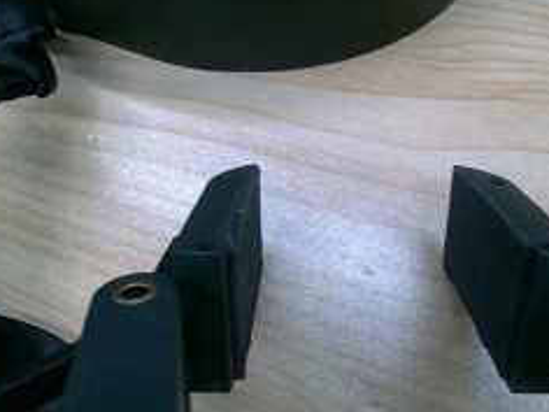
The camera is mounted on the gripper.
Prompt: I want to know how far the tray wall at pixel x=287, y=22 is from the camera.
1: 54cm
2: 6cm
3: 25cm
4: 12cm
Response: 4

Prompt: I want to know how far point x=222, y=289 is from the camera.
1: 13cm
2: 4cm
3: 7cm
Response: 3

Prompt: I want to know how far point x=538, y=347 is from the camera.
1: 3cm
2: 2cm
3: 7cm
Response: 3

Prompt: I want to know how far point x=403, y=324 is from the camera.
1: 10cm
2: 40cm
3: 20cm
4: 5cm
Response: 1

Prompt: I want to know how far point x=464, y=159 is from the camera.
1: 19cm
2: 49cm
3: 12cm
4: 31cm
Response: 3

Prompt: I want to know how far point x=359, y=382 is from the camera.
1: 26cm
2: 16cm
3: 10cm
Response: 3

